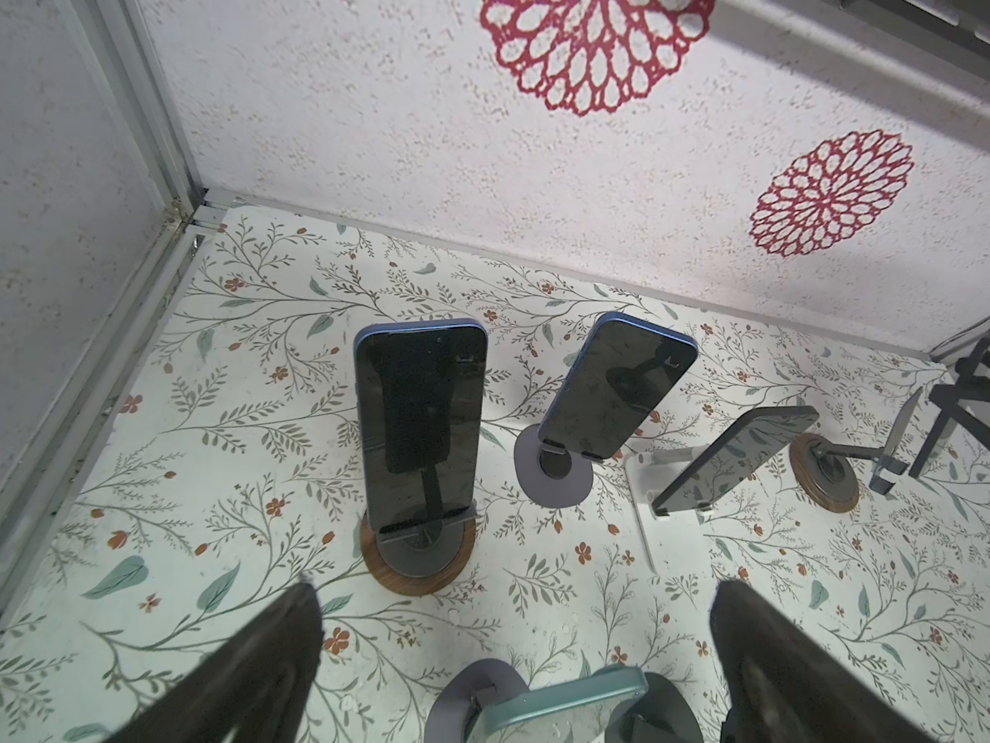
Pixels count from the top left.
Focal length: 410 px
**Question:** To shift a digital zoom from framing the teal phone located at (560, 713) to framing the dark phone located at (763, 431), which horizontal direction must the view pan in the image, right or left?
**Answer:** right

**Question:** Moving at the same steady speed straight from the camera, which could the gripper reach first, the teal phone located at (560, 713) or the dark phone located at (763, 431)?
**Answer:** the teal phone

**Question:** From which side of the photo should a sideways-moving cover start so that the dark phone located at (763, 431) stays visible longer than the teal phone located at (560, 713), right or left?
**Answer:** left

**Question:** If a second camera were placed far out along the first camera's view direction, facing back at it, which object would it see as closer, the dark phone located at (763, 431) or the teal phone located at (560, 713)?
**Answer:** the dark phone

